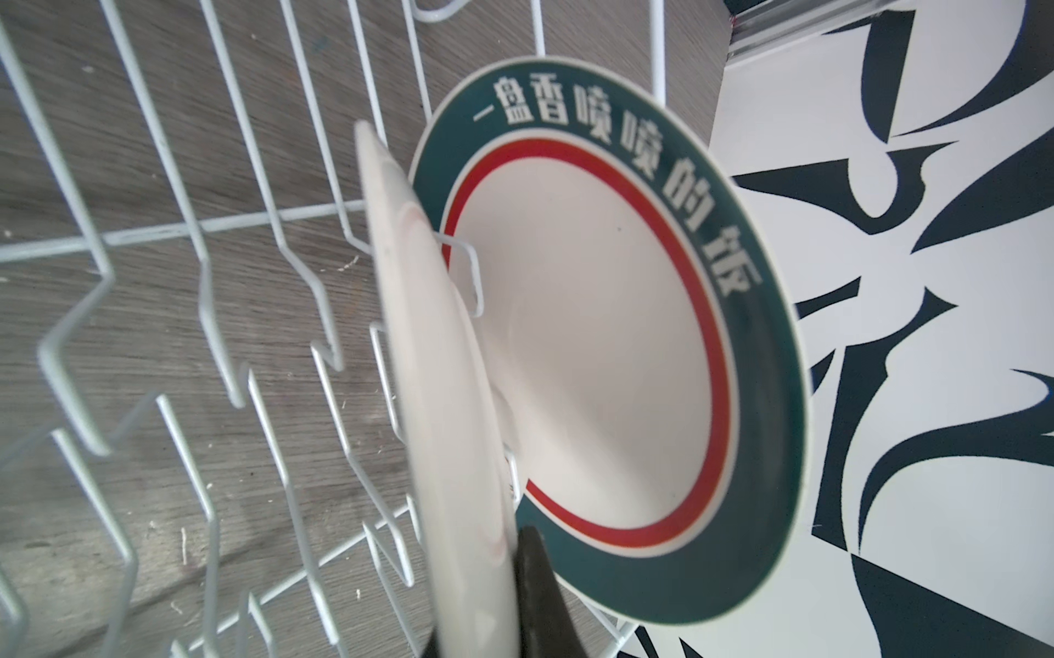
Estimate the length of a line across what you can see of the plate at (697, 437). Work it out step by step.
True size ≈ 15.2 cm
Edges: (544, 58), (716, 615)
Apparent size = √((716 − 544)² + (615 − 58)²) = 583 px
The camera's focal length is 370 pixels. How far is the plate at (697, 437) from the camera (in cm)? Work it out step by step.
Distance = focal length × true size / apparent size = 370 × 15.2 / 583 = 9.6 cm
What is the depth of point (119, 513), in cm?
14.7
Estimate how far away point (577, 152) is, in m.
0.105
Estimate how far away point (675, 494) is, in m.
0.116
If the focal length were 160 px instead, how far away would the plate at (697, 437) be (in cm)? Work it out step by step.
Distance = focal length × true size / apparent size = 160 × 15.2 / 583 = 4.2 cm
